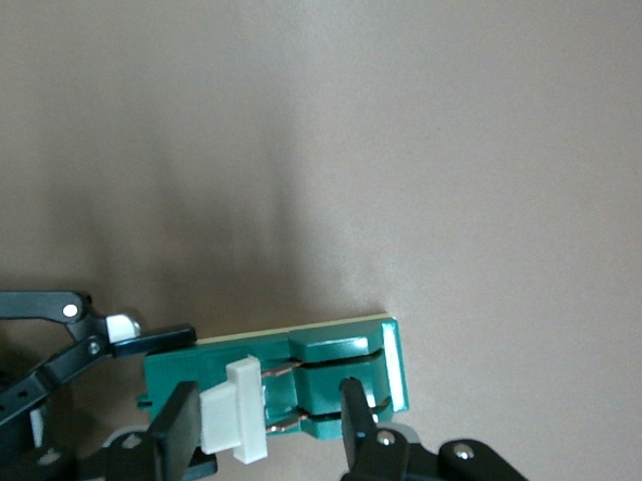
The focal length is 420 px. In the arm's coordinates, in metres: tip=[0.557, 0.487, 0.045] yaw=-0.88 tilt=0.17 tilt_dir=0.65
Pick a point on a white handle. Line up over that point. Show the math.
White handle: at (234, 411)
Going straight down, the gripper lands at: (269, 406)
Gap right in the image ≈ -0.013 m
Gap up in the image ≈ 0.000 m
Image right, in the arm's axes = (cos(yaw), sin(yaw)) = (cos(-0.88), sin(-0.88)) = (0.637, -0.771)
Image up, in the arm's axes = (-sin(yaw), cos(yaw)) = (0.771, 0.637)
Move = gap right · image right + gap up · image up = -0.013 · (0.637, -0.771) + 0.000 · (0.771, 0.637) = (-0.008, 0.010) m
New position = tip + move = (0.557, 0.487) + (-0.008, 0.010) = (0.549, 0.497) m
Length of the move = √((-0.008)² + 0.010²) = 0.013 m
Lined up already (within 0.02 m)? 0.013 < 0.02, so yes
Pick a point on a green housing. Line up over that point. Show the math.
Green housing: at (326, 380)
Going straight down, the gripper lands at: (269, 406)
Gap right in the image ≈ 0.024 m
Gap up in the image ≈ 0.009 m
Image right, in the arm's axes = (cos(yaw), sin(yaw)) = (cos(-0.88), sin(-0.88)) = (0.637, -0.771)
Image up, in the arm's axes = (-sin(yaw), cos(yaw)) = (0.771, 0.637)
Move = gap right · image right + gap up · image up = 0.024 · (0.637, -0.771) + 0.009 · (0.771, 0.637) = (0.022, -0.013) m
New position = tip + move = (0.557, 0.487) + (0.022, -0.013) = (0.579, 0.474) m
Length of the move = √(0.022² + (-0.013)²) = 0.026 m
Lined up already (within 0.02 m)? 0.026 ≥ 0.02, so no
